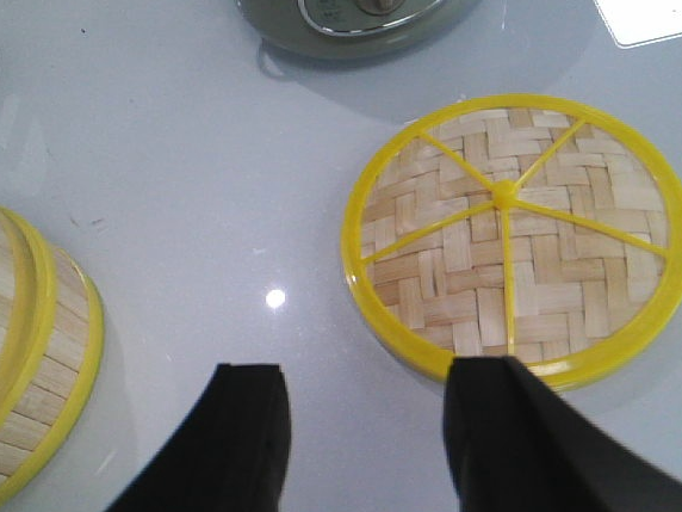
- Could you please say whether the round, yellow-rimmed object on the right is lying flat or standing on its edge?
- Lying flat
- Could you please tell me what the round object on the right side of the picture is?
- A woven bamboo lid
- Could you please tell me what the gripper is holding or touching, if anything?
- The gripper does not appear to be holding or touching anything.
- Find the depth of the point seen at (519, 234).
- The z-distance from the camera to the point seen at (519, 234) is 35.4 cm.
